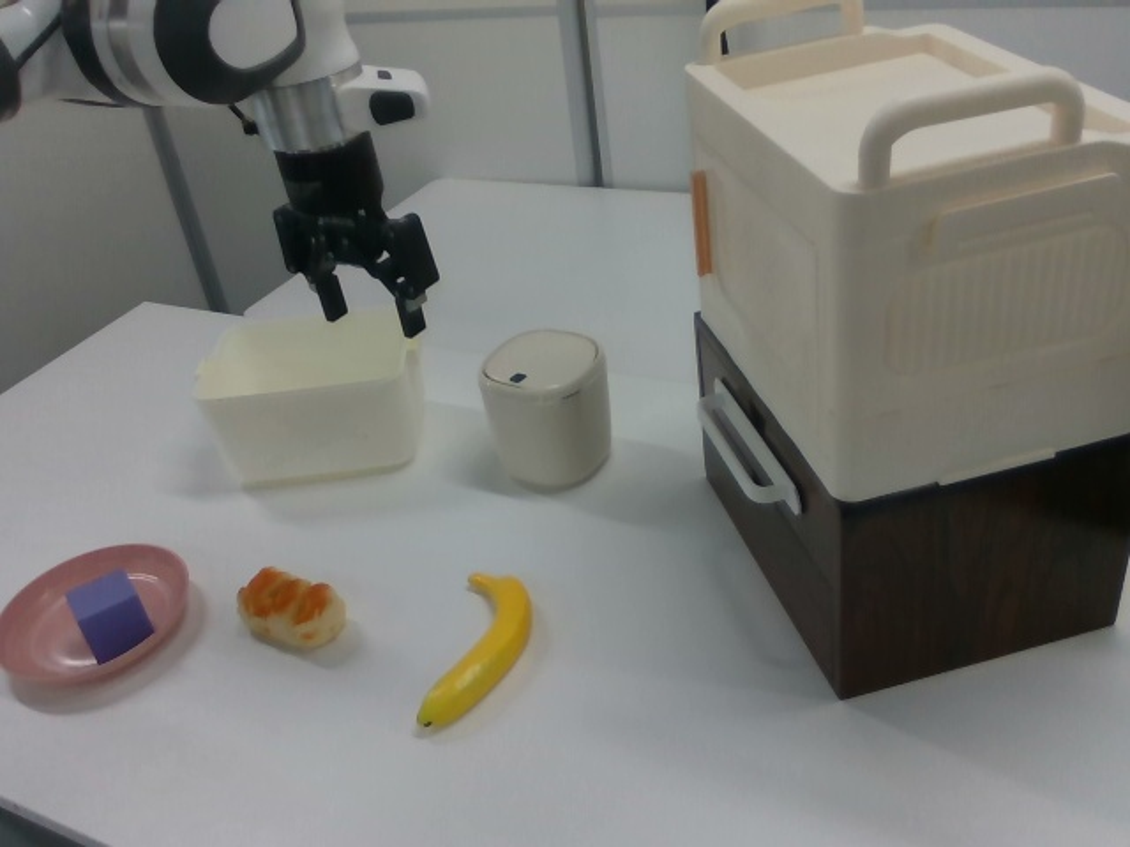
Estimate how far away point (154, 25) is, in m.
0.66
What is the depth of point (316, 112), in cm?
77.3
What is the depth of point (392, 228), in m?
0.82
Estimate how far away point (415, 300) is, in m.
0.86
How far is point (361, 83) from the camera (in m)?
0.78
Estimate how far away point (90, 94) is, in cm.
73.6
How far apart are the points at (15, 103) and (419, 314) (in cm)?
32.0
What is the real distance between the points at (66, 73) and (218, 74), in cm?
12.1
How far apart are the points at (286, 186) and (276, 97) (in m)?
0.08
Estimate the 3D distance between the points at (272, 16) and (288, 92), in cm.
7.1
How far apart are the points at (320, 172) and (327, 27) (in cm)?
10.3
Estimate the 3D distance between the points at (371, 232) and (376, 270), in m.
0.03
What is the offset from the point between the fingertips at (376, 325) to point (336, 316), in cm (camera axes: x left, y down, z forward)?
3.9, -0.9, 1.9
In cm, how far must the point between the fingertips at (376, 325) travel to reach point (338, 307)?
4.5
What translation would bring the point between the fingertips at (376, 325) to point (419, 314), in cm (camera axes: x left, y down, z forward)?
-4.2, -0.5, -4.2
